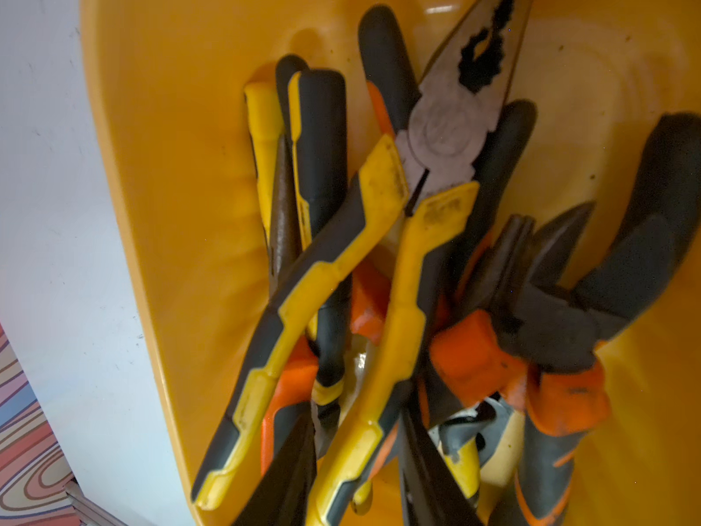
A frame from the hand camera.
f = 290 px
- quick check: the spot at pixel (229, 464) or the spot at pixel (178, 441) closer to cam?
- the spot at pixel (229, 464)
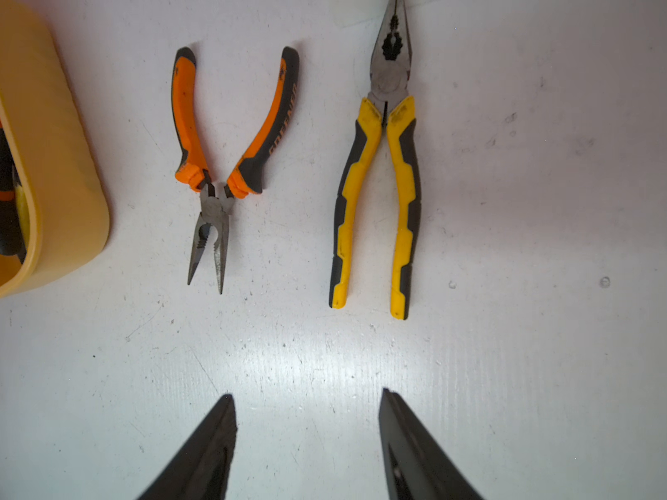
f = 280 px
- quick check: the spot at pixel (532, 437) or the spot at pixel (111, 469) closer to cam?
- the spot at pixel (532, 437)
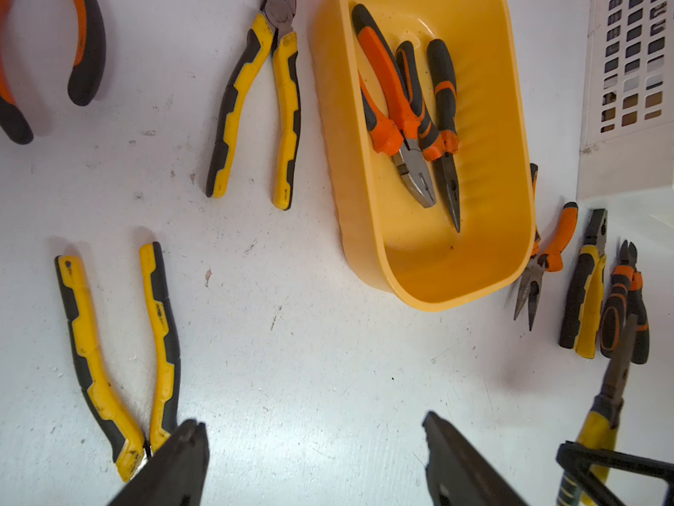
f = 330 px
- quick check: the spot at pixel (432, 53) or the spot at pixel (170, 175) closer to cam?
- the spot at pixel (170, 175)
